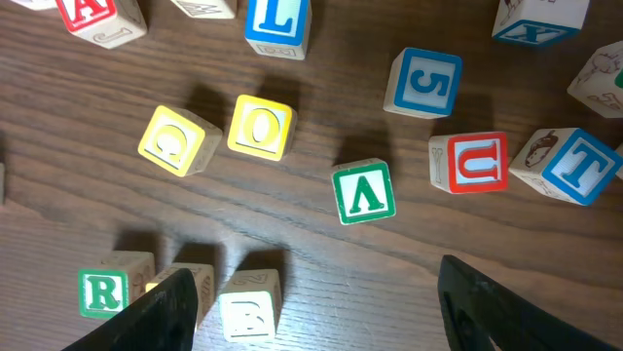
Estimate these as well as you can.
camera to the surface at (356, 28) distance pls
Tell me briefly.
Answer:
18.5 centimeters.
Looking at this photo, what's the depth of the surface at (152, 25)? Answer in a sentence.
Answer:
It's 19.2 centimeters away.
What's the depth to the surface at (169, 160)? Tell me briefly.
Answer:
Roughly 17.1 centimeters.
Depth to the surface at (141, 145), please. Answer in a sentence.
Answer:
It's 17.0 centimeters away.
